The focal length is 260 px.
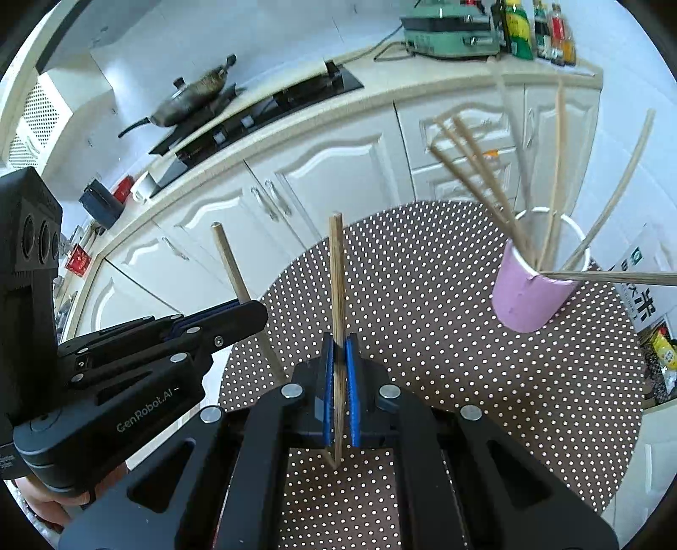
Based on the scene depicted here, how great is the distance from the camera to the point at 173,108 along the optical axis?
572 mm

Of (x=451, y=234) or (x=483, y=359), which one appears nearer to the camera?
(x=483, y=359)

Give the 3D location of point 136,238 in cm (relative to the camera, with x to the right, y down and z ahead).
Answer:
(-73.1, -13.5, 73.6)

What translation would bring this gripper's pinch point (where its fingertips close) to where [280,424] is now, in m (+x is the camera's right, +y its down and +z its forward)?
(-0.017, 0.005, -0.066)

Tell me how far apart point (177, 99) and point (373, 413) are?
90.7 cm

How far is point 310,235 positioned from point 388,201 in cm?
27.6

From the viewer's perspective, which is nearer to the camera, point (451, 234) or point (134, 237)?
point (451, 234)

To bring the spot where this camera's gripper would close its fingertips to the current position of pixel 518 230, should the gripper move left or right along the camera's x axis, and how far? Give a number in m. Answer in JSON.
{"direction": "right", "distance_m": 0.131}

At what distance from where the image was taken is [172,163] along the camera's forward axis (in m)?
0.815

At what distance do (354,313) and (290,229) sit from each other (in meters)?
0.567

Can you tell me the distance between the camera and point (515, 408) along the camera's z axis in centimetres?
18.9

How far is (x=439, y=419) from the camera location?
0.221 feet

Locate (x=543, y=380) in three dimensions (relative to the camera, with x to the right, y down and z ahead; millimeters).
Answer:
(210, 107, 190)

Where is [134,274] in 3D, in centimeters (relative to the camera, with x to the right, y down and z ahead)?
(-88.9, -0.6, 89.0)

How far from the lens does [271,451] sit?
5.3 cm

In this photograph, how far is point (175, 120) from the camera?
63.3 cm

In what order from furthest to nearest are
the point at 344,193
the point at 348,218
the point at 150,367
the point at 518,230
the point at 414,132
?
1. the point at 348,218
2. the point at 344,193
3. the point at 414,132
4. the point at 518,230
5. the point at 150,367

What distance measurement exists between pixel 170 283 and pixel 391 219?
3.309ft

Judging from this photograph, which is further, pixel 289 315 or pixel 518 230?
pixel 289 315

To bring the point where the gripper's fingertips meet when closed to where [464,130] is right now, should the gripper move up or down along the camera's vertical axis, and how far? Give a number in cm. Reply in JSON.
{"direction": "up", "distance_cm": 11.7}

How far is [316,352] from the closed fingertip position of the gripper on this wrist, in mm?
183

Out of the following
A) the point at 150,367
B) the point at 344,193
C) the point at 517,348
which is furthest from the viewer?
the point at 344,193

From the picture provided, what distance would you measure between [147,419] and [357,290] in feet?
0.950

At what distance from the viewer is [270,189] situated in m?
0.683

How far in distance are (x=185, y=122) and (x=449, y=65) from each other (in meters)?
0.807

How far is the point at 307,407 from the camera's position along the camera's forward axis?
0.073 m

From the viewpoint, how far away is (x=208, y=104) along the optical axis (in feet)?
1.955
